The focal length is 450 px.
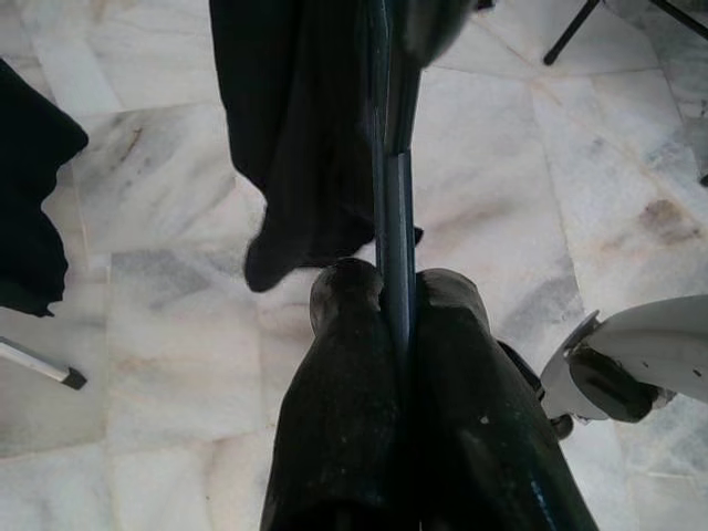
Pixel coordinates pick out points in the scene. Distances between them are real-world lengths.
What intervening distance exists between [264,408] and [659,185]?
917 mm

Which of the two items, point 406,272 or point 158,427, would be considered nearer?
point 406,272

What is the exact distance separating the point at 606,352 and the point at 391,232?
384 mm

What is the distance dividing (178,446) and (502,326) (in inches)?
24.23

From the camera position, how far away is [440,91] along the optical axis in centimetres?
99.4

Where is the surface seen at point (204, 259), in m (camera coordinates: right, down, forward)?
(-0.297, -0.010, 0.860)

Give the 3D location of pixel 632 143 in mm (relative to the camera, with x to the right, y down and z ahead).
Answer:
(595, -263, 967)

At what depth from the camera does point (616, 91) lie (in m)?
1.007

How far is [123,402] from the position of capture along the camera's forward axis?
0.782 m

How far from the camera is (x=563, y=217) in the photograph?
2.991 ft

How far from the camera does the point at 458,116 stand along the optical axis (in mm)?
976

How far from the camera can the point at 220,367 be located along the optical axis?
2.634 feet

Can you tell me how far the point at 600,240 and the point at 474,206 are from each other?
26.1cm

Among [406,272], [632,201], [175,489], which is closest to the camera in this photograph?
[406,272]

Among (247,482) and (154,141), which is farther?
(154,141)

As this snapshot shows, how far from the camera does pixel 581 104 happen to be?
3.264 ft

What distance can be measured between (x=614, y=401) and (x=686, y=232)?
0.704 meters

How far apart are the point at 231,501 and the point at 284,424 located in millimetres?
805

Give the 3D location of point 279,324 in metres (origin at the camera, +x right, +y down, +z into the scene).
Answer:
(-0.146, 0.112, 0.829)

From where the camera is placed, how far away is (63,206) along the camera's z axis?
886 millimetres

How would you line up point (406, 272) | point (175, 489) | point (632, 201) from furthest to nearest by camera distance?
point (632, 201) → point (175, 489) → point (406, 272)

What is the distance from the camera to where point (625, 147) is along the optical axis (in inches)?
37.94

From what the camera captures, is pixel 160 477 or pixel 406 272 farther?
pixel 160 477
